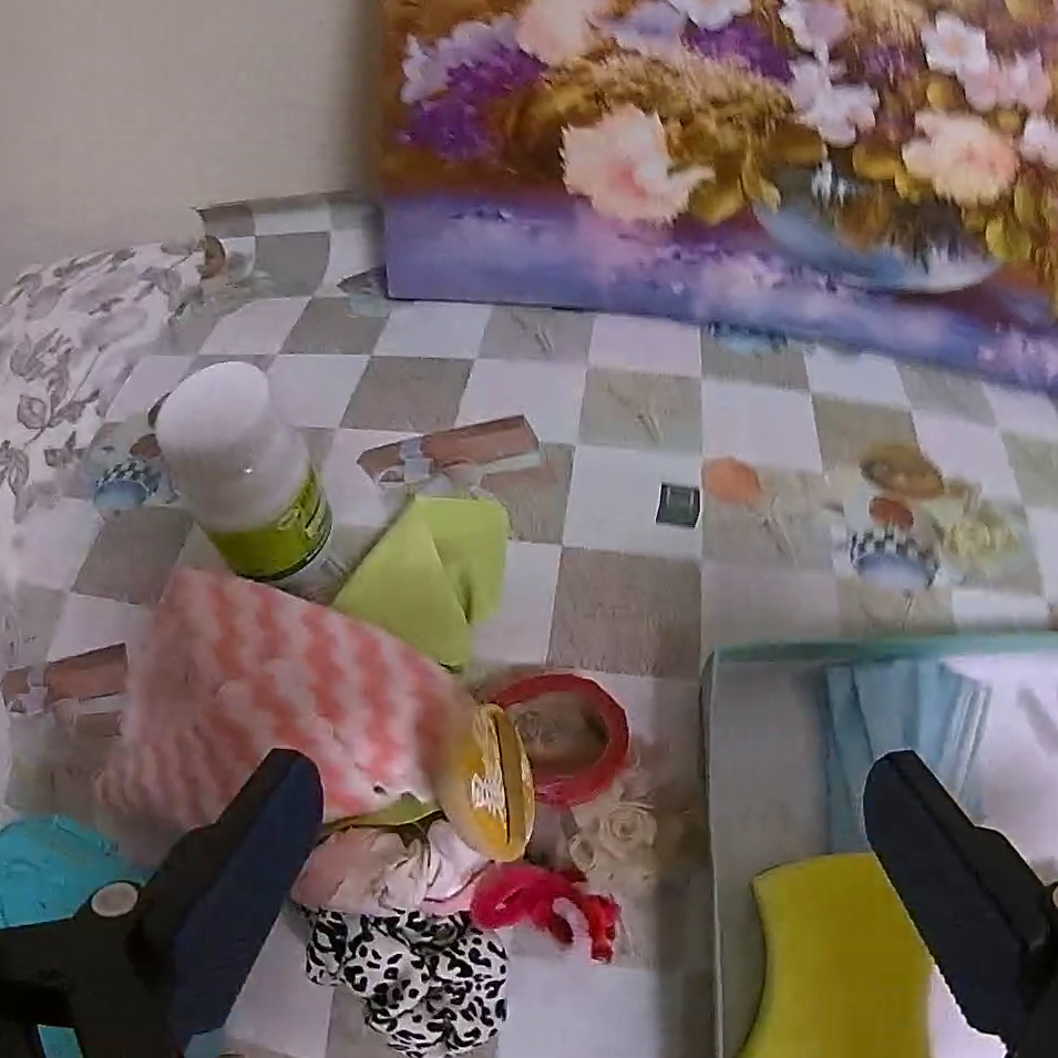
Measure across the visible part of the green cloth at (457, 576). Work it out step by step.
Physical size ≈ 6.2 cm
Edge pixels: (383, 537), (500, 598)
Size in pixels = √((500 − 383)² + (598 − 537)²) = 132 px
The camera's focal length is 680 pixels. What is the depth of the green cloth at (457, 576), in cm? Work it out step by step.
Depth = focal length × physical size ÷ size in pixels = 680 × 6.2 ÷ 132 = 31.9 cm
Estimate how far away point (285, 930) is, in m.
0.223
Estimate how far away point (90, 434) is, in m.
0.352
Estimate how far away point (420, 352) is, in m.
0.389
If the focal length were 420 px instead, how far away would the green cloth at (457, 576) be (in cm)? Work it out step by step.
Depth = focal length × physical size ÷ size in pixels = 420 × 6.2 ÷ 132 = 19.7 cm
